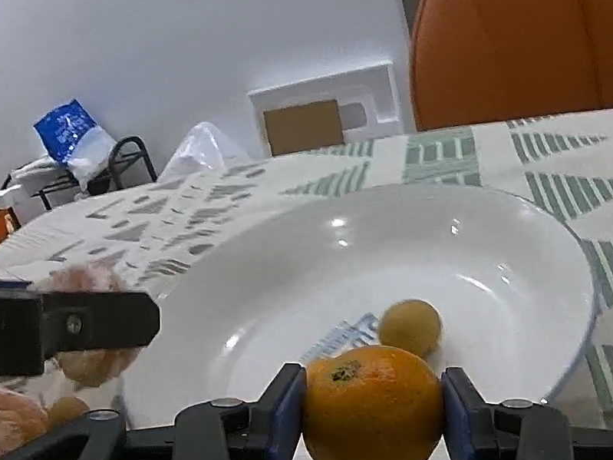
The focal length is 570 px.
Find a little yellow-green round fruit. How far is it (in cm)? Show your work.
Position in the image: (410, 325)
Edge pixels: (382, 315), (441, 336)
Size in pixels = sqrt((441 - 382)**2 + (336 - 315)**2) = 63 px
Actual size ~ 2.7 cm
Distance from the camera = focal length * actual size / size in pixels = 570 * 2.7 / 63 = 24.4 cm
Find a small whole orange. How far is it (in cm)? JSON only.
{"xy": [372, 414], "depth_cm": 11.1}
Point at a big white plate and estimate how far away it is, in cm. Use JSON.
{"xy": [483, 256], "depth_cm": 27.6}
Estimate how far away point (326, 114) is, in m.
1.718
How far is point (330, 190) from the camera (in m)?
0.429
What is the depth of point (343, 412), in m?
0.112
